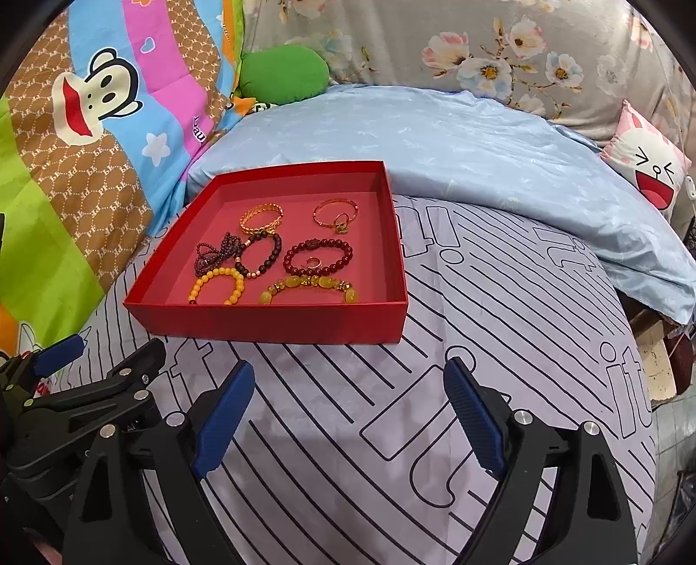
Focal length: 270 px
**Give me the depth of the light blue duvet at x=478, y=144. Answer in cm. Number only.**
42.5

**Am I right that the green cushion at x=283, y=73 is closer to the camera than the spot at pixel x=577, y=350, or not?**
No.

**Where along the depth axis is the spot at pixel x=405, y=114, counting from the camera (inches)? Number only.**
22.0

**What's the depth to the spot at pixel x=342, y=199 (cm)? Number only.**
33.9

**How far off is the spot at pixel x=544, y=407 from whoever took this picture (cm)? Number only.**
15.3

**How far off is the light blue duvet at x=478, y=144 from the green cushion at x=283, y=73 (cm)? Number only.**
71.3

